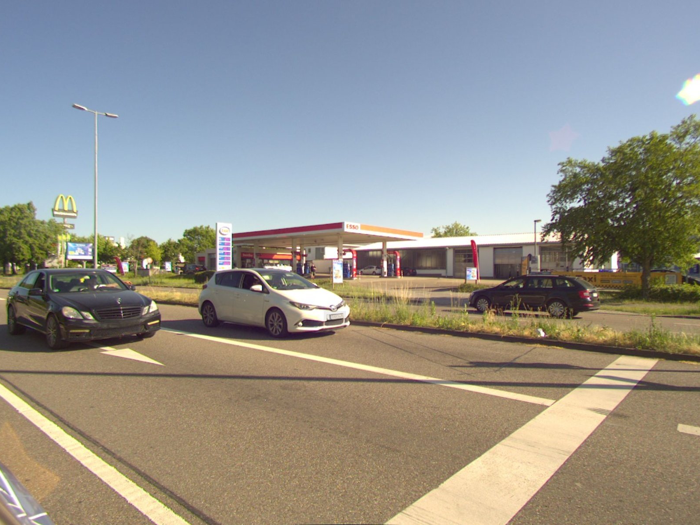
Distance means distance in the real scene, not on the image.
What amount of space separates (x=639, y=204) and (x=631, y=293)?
11.4m

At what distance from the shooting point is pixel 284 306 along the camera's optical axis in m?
9.00

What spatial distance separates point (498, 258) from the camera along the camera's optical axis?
194 ft

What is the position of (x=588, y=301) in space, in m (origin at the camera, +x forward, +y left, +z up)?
(14.35, -7.81, -1.24)

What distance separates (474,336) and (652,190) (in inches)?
786

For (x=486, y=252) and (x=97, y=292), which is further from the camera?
(x=486, y=252)

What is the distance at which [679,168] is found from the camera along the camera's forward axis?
20821mm

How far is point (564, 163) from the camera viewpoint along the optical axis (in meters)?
24.5

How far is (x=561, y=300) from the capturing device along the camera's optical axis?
48.7 feet

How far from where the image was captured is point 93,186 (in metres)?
24.8

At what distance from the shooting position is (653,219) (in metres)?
20.3

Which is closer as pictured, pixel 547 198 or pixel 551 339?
pixel 551 339

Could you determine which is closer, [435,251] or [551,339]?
[551,339]

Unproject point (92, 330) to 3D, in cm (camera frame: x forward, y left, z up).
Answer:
(867, 513, -133)

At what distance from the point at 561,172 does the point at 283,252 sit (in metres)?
57.6

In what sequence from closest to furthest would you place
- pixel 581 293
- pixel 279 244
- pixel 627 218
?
1. pixel 581 293
2. pixel 627 218
3. pixel 279 244

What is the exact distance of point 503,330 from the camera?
9200mm

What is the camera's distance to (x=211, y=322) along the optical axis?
10687 millimetres

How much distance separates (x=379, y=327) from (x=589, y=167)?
20.3 meters

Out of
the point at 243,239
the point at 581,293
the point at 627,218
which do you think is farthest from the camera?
the point at 243,239

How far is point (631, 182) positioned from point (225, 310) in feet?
69.1

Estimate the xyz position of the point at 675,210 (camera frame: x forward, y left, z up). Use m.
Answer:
(20.48, -15.20, 2.36)

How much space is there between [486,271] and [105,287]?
181ft
